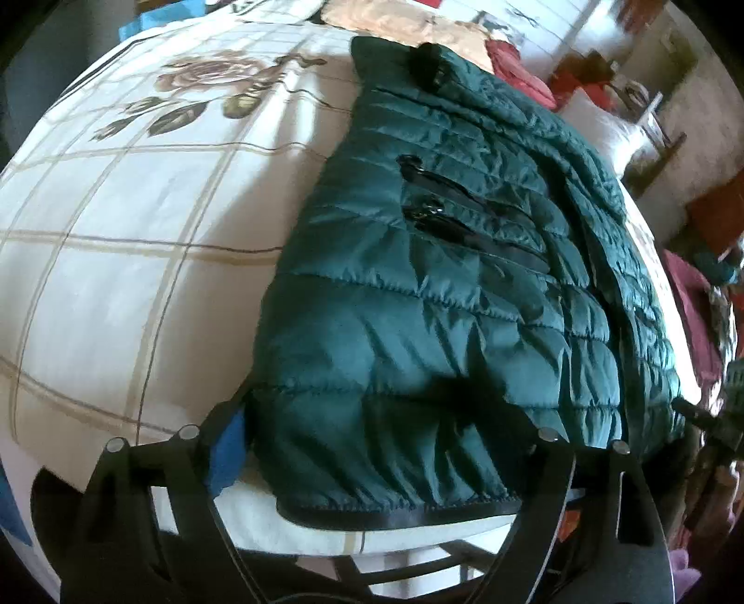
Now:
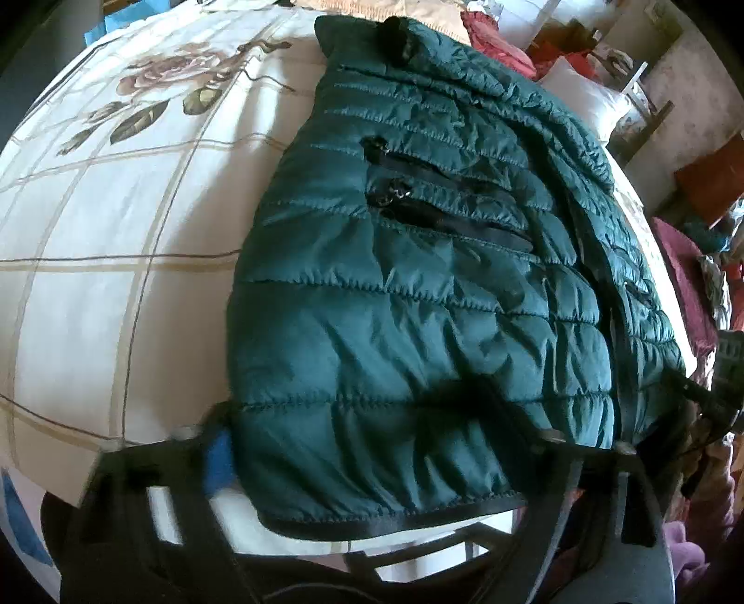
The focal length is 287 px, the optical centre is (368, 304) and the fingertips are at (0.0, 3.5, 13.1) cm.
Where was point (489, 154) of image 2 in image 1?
[511, 180]
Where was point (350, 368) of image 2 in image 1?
[383, 363]
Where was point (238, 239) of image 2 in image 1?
[278, 238]
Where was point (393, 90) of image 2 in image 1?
[425, 114]
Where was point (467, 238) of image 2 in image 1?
[492, 255]
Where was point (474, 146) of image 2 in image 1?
[498, 172]
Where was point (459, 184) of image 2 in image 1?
[484, 206]
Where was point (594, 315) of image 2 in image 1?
[604, 333]
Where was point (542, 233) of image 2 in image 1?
[558, 256]
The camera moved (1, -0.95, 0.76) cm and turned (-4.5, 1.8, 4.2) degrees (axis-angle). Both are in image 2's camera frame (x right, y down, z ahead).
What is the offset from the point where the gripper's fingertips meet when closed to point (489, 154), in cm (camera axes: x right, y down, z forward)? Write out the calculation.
Same point in image 1: (511, 180)
Lens distortion: too large to triangulate
Depth ≈ 19.1 cm
Right of the camera ≈ 9.7 cm
Down from the camera ≈ -12.0 cm
Offset = (right, down, depth) − fingertips = (9.7, -12.0, 19.1) − (0.0, 3.5, 13.1) = (9.7, -15.5, 6.0) cm
Between the fingers? no
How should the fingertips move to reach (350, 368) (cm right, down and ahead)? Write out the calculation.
Same point in image 1: (383, 363)
Lens distortion: small
Without the rotation = (383, 363) rotated by (4.5, -1.8, -4.2) degrees = (377, 339)
Disparity in y = 339 − 368 = -29 px
Pixels from centre = 339 − 304 = 35 px
Depth = (focal length × move down − pixels from centre × move ahead) / disparity = (287 × (-0.95) − 35 × 0.76) / (-29) = (-272.65 − 26.6) / (-29) = -299.25 / (-29) = 10.3 cm
Right of the camera = (x − centre x) × depth / focal length = (350 − 368) × 10.3 / 287 = -0.6 cm
Down from the camera = (y − centre y) × depth / focal length = (368 − 304) × 10.3 / 287 = 2.3 cm
Offset = (right, down, depth) − fingertips = (-0.6, 2.3, 10.3) − (0.0, 3.5, 13.1) = (-0.6, -1.2, -2.8) cm
Between the fingers? no
